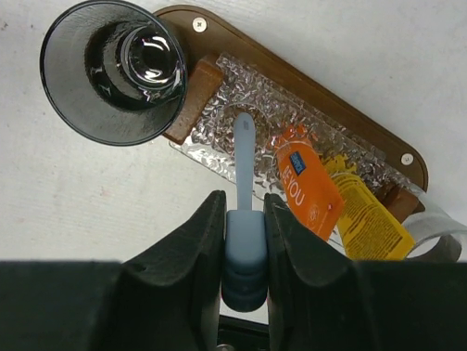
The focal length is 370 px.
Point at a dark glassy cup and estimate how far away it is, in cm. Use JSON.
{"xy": [114, 68], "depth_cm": 27.9}
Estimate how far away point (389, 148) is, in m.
0.336
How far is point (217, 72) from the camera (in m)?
0.239
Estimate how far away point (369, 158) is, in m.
0.270
